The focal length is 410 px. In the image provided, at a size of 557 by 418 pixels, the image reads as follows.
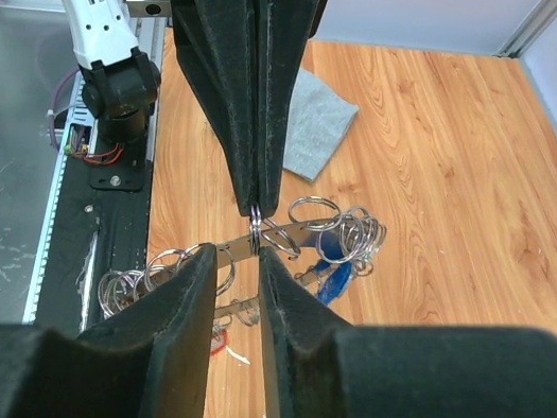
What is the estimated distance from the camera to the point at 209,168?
23.31 inches

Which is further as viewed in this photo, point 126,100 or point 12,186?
point 12,186

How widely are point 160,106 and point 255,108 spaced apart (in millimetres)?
543

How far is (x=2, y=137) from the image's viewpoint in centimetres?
54.7

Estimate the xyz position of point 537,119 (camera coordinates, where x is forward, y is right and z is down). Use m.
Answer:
(0.788, 0.481, -0.167)

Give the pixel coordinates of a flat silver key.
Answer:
[290,236]

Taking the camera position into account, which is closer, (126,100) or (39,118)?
(126,100)

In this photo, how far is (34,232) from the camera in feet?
1.621

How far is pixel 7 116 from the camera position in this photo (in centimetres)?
56.5

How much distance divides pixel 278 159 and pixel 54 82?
2.009 feet

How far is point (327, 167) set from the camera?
0.636 meters

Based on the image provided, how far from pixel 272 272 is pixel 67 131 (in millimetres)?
562

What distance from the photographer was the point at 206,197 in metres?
0.568

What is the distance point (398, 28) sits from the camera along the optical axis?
838 millimetres

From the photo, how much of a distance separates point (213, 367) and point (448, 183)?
0.455 metres

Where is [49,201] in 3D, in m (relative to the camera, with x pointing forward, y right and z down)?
(0.517, -0.298, -0.010)

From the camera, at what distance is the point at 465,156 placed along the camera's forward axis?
2.313 ft

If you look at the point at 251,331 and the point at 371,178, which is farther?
the point at 371,178
